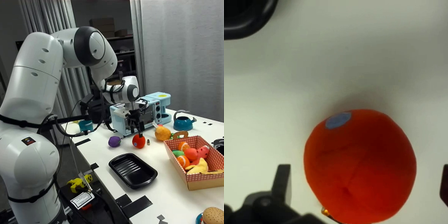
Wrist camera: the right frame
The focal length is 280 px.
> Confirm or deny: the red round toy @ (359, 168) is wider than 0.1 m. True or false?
False.
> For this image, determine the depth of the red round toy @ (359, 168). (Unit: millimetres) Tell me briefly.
The depth of the red round toy @ (359, 168) is 167 mm.
